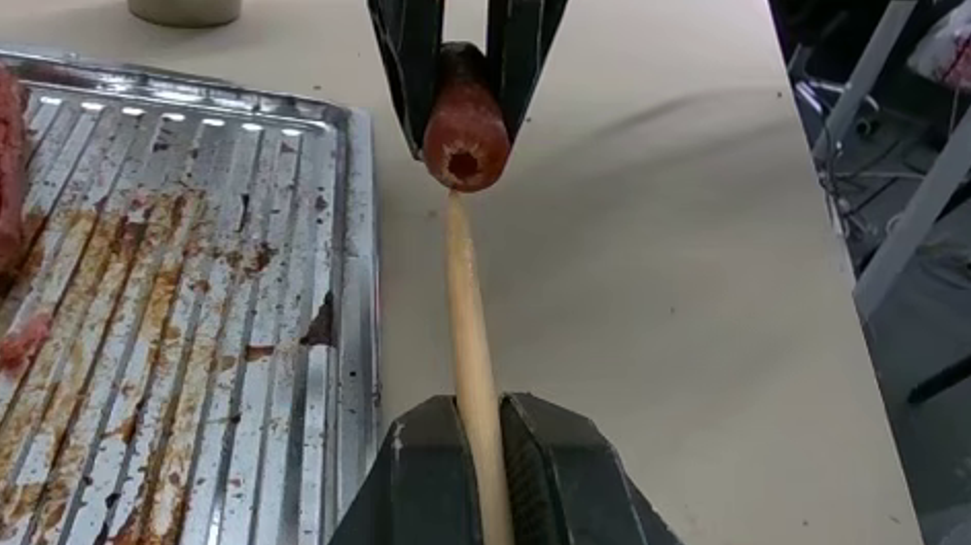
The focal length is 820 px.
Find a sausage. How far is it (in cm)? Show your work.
Pixel: (468, 142)
Edges: (432, 111), (503, 124)
Size in the image = sqrt((503 - 432)**2 + (124 - 111)**2) = 72 px
Real size ~ 1.6 cm
Depth = focal length * real size / size in the image = 820 * 1.6 / 72 = 18.2 cm
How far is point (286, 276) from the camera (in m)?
0.215
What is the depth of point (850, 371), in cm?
22.3
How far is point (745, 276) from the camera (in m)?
0.253
